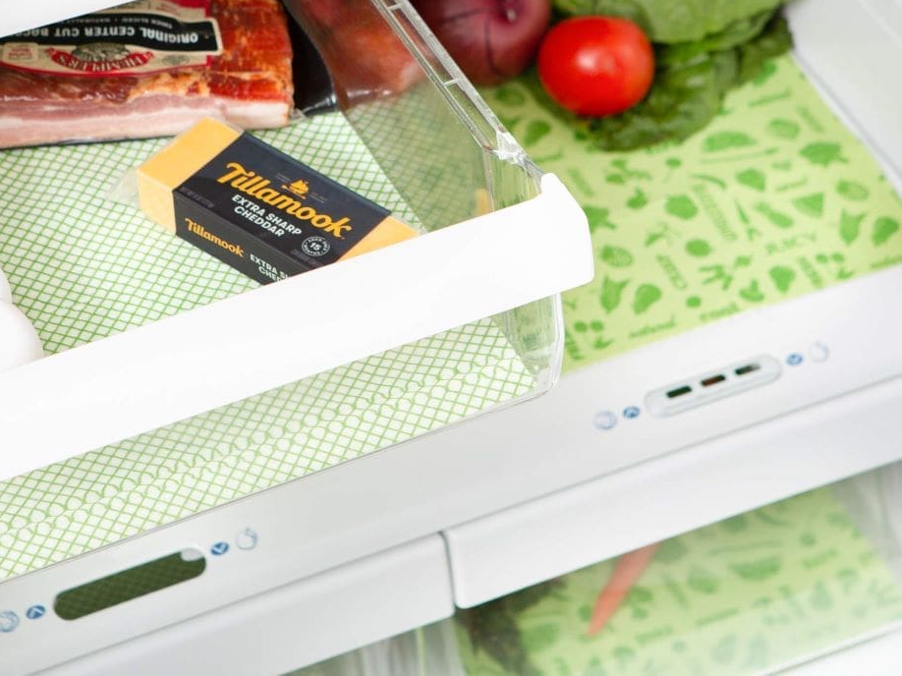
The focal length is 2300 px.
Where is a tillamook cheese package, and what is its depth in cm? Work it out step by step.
Location: (257, 204)
Endpoints: (139, 168), (414, 235)
Span in the image = √((414 − 139)² + (235 − 168)²) = 283 px
Actual span ≈ 15.3 cm
Distance from the camera = focal length × actual span ÷ span in the image = 2300 × 15.3 ÷ 283 = 124.3 cm
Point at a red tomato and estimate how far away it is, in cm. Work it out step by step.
Location: (596, 64)
Endpoints: (537, 61), (653, 68)
Span in the image = √((653 − 537)² + (68 − 61)²) = 116 px
Actual span ≈ 8.1 cm
Distance from the camera = focal length × actual span ÷ span in the image = 2300 × 8.1 ÷ 116 = 160.6 cm
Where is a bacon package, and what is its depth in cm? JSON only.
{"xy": [113, 75], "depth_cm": 133.5}
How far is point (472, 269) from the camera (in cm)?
114.0
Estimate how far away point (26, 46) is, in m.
1.349
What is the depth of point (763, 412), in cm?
149.1
